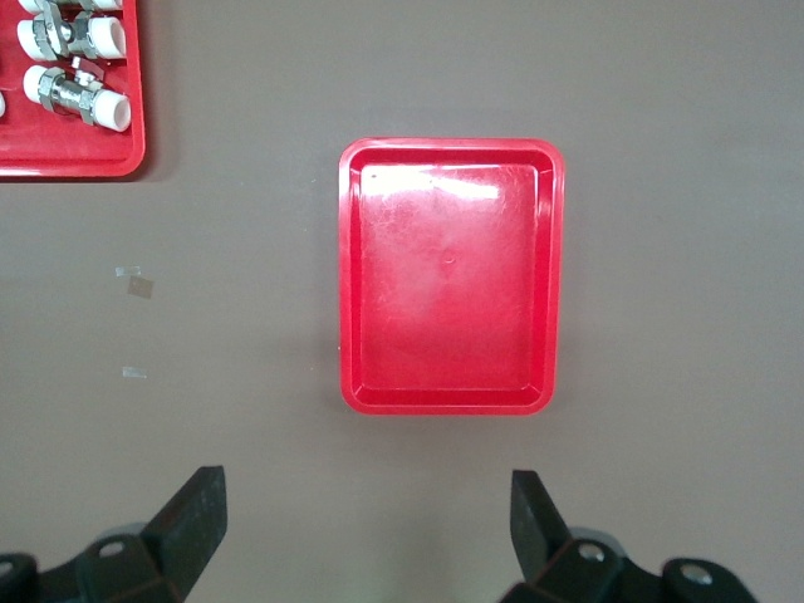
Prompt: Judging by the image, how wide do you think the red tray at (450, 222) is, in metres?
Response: 0.258

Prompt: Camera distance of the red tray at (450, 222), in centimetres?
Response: 59.7

